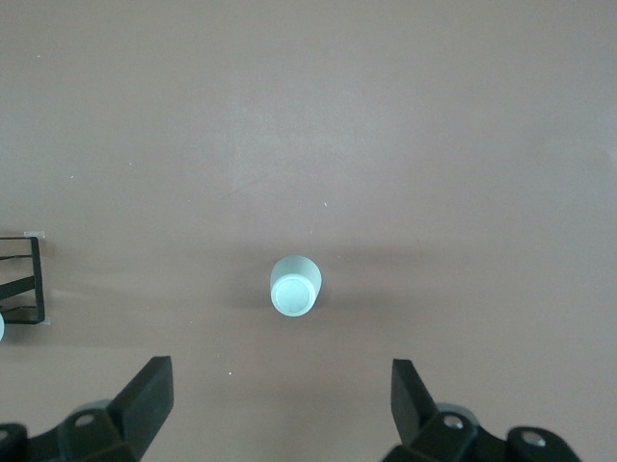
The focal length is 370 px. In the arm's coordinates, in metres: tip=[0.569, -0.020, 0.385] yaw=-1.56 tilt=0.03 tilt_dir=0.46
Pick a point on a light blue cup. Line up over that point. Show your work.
Light blue cup: pixel (296, 276)
Going straight down, the gripper lands at: (304, 249)
Error right in the image ≈ -0.008 m
Error up in the image ≈ -0.021 m
Image right, in the arm's axes = (cos(yaw), sin(yaw)) = (cos(-1.56), sin(-1.56)) = (0.011, -1.000)
Image up, in the arm's axes = (-sin(yaw), cos(yaw)) = (1.000, 0.011)
Move = error right × image right + error up × image up = -0.008 × (0.011, -1.000) + (-0.021) × (1.000, 0.011) = (-0.021, 0.008) m
New position = tip + move = (0.569, -0.020) + (-0.021, 0.008) = (0.548, -0.012) m
Distance to move = √((-0.021)² + 0.008²) = 0.022 m
Lined up already (within 0.02 m)? 0.022 ≥ 0.02, so no
